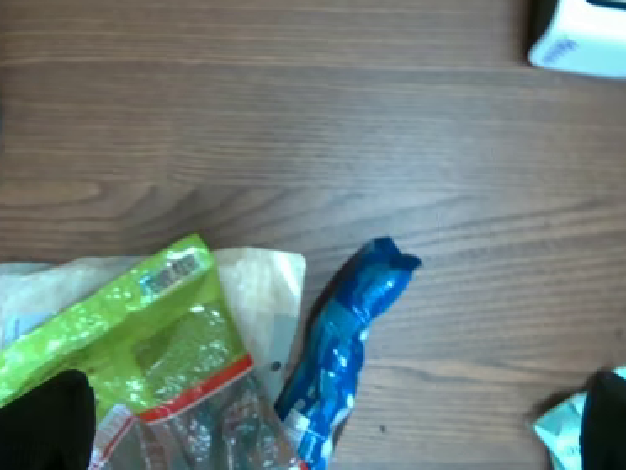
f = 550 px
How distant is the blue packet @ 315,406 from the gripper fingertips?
Approx. 10.7 in
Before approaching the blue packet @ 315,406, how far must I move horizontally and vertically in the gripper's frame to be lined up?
Left by 0.4 in; down by 7.7 in
